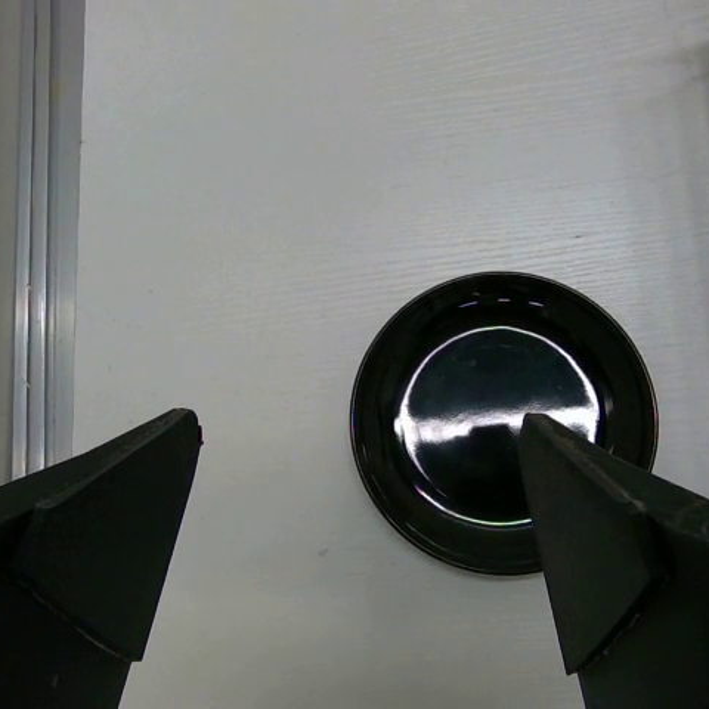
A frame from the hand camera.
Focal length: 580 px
1. Does the right half of the photo contain less or more of the black plate at pixel (491, 347) than the left half?
more
2. For the part of the black plate at pixel (491, 347) to be kept by the crop, which half of the frame should be trimmed off, left or right?
left
